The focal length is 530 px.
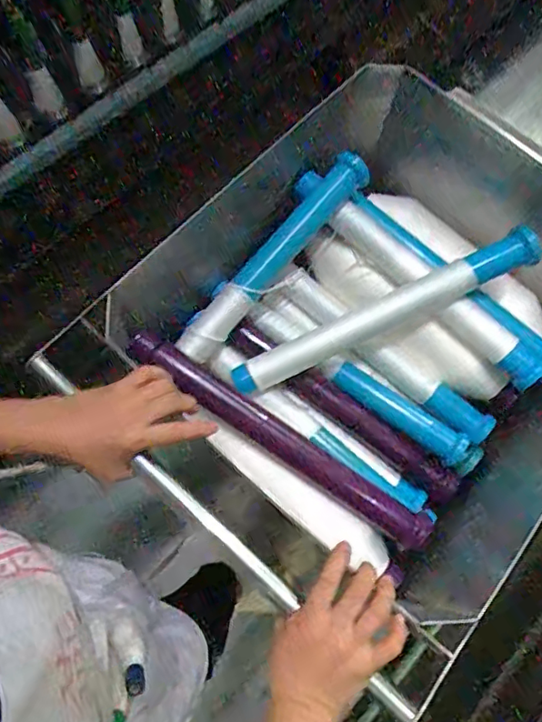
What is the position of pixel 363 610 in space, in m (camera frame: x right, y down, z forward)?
(0.082, 0.221, 0.469)

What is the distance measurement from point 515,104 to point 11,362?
1.69 meters

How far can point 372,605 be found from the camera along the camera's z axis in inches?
18.48

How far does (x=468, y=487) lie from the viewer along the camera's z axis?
76.0cm

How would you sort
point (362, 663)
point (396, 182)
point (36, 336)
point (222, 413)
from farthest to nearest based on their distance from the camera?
point (396, 182), point (222, 413), point (36, 336), point (362, 663)

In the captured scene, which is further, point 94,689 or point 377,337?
point 377,337

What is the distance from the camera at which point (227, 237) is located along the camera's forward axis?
0.66 meters

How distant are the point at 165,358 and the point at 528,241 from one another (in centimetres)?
48.7

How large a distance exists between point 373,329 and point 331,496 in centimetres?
23.3

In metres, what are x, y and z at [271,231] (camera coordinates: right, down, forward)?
(0.001, -0.176, 0.719)

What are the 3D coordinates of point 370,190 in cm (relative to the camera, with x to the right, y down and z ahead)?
(15.7, -27.0, 83.9)

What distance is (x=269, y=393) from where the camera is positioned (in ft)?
2.46

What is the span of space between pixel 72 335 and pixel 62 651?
0.993ft

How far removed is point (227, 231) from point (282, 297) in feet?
0.61

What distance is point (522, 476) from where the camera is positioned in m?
0.74

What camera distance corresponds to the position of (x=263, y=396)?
75.0 centimetres

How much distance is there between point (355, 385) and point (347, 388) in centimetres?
1.3

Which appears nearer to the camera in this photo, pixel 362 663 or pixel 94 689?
pixel 94 689

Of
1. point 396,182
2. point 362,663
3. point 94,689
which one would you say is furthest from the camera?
point 396,182

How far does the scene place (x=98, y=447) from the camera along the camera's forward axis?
49.6 centimetres

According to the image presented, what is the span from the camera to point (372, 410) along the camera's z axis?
2.576ft

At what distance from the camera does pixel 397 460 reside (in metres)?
0.77
